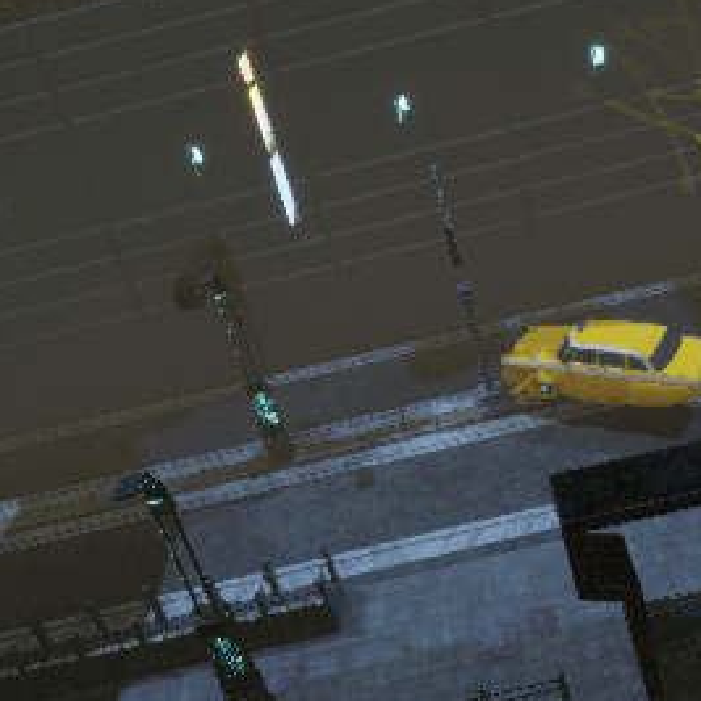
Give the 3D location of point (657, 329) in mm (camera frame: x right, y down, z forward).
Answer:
(7122, -515, 18882)

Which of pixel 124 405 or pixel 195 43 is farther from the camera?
pixel 124 405

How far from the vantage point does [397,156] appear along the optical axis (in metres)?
23.5

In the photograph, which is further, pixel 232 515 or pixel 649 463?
pixel 232 515

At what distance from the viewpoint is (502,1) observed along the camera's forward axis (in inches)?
829

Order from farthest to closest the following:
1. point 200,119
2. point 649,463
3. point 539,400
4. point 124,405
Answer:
point 124,405 → point 200,119 → point 539,400 → point 649,463

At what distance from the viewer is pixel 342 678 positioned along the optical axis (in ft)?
54.2

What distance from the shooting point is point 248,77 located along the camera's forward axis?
2168cm

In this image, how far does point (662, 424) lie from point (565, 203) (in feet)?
24.6

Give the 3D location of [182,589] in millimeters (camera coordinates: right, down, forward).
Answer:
(-3460, 4924, 20051)

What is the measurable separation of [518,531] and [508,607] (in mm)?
1915

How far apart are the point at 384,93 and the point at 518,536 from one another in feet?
40.1

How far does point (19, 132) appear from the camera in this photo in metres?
24.0

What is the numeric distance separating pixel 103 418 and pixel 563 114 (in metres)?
16.9

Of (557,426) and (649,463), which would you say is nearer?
(649,463)

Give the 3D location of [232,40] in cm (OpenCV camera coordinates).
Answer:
(-318, -845, 2223)

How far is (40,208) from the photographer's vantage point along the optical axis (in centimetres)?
2518

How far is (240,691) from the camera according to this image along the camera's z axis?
1587 centimetres

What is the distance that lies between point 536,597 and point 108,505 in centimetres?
1208

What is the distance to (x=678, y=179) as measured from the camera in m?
23.3

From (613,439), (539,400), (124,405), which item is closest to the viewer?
(613,439)

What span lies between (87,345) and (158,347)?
204 cm

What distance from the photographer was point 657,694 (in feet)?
45.8
